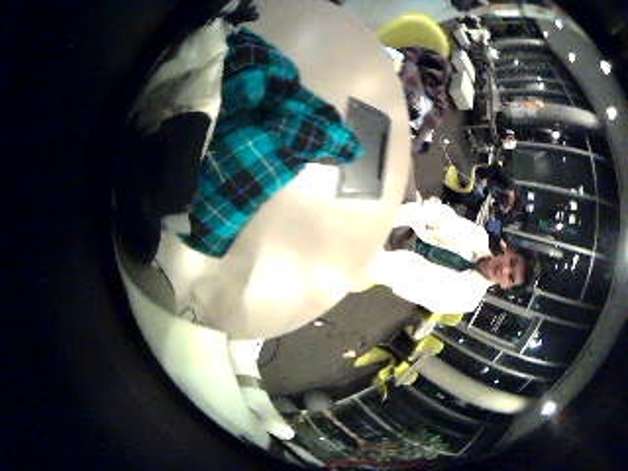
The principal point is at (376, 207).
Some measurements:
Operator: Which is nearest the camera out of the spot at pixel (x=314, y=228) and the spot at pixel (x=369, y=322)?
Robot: The spot at pixel (x=314, y=228).
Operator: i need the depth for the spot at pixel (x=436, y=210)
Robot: About 71cm.
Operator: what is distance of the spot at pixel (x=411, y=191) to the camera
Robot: About 72cm.
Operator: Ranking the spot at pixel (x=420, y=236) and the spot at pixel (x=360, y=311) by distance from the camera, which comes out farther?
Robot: The spot at pixel (x=360, y=311).
